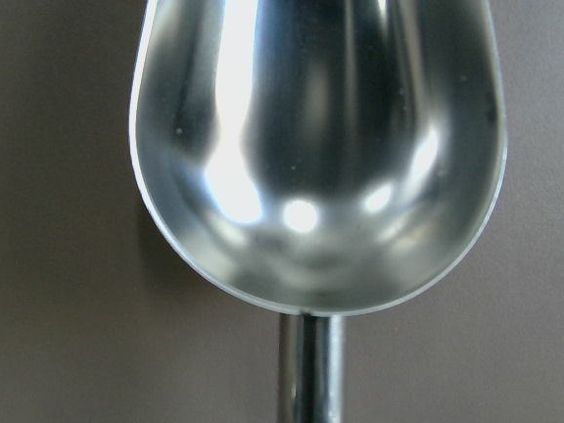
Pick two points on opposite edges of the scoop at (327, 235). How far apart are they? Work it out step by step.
True size: about 9.5 cm
Edges: (164, 235), (478, 235)
Size in the image = 478 - 164 = 314 px
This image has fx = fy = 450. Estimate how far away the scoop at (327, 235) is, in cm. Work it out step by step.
Distance from the camera = focal length * true size / size in the image = 450 * 9.5 / 314 = 13.6 cm
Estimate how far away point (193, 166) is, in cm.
13.4
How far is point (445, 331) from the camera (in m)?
0.172
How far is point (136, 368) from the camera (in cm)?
16.5
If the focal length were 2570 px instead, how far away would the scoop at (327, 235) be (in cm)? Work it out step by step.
Distance from the camera = focal length * true size / size in the image = 2570 * 9.5 / 314 = 77.8 cm
